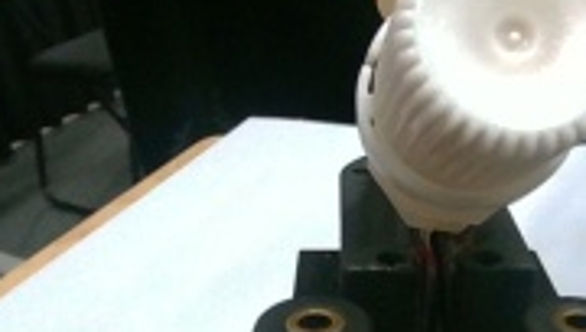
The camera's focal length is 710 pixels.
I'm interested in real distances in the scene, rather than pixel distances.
[request] How far is pixel (40, 258) away from pixel (177, 30)? A rough figure will do. Tell me briefly.
[reply] My estimate is 105 centimetres.
[request] Pixel (460, 112) is how far from pixel (63, 216)? A rough figure will do. Tell me briefly.
[reply] Somewhere around 212 centimetres.
[request] So which is further, pixel (460, 112) or pixel (63, 216)? Tell me briefly.
[reply] Pixel (63, 216) lies farther out.
[request] What depth would a depth sensor at the camera report for pixel (512, 180)? A rough figure will do. Tell me briefly.
[reply] Looks like 7 centimetres.
[request] how far is it pixel (529, 66) to pixel (11, 102)
A rough figure will do. Tell me briefly.
[reply] My estimate is 263 centimetres.
[request] Pixel (529, 66) further away than pixel (40, 258)?
[reply] no
